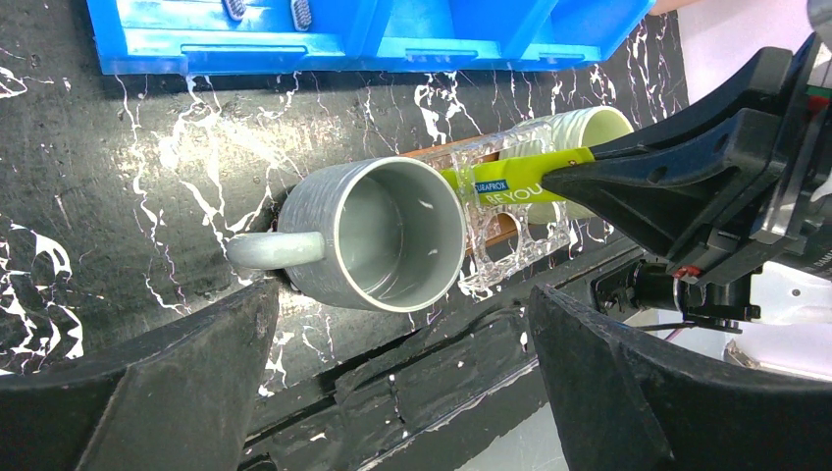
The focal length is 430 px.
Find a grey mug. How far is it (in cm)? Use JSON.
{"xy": [365, 244], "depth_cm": 32.1}
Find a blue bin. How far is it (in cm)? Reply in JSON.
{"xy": [160, 36], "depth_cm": 22.7}
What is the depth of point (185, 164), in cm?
28.3
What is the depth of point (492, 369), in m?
0.439
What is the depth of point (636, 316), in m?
0.572
